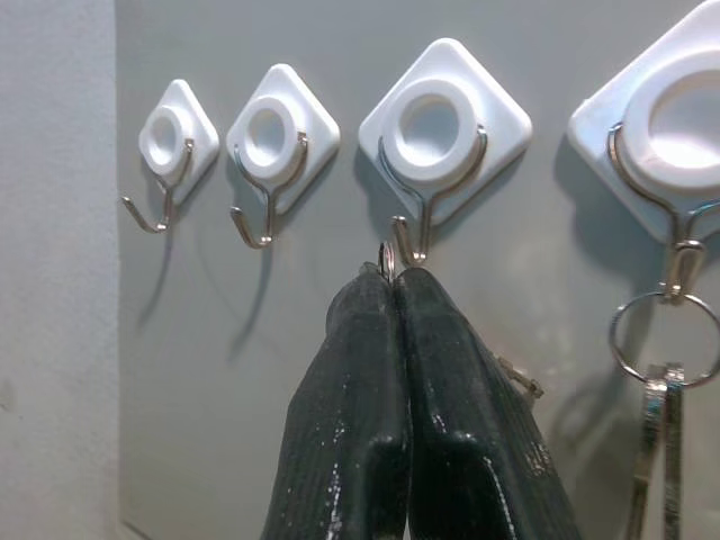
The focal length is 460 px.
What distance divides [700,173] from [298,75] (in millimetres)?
120

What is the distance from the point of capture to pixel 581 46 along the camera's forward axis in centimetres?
10.9

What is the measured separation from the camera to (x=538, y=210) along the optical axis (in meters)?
0.118

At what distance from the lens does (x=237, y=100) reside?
175mm

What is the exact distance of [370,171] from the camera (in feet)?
0.474

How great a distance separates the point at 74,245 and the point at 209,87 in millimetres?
145

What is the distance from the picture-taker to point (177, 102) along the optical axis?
0.632ft

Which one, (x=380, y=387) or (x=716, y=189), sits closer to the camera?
(x=380, y=387)

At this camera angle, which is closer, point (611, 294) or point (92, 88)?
point (611, 294)

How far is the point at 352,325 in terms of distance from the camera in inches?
2.88

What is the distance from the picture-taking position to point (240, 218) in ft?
0.580

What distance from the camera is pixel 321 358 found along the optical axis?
0.229 ft

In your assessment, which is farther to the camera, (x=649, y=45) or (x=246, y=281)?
(x=246, y=281)

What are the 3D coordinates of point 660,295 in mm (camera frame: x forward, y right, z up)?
(103, 68, -7)

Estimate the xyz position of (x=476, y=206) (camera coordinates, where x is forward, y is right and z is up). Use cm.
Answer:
(12.6, 3.3, 1.6)

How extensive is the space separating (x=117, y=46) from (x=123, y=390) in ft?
0.578
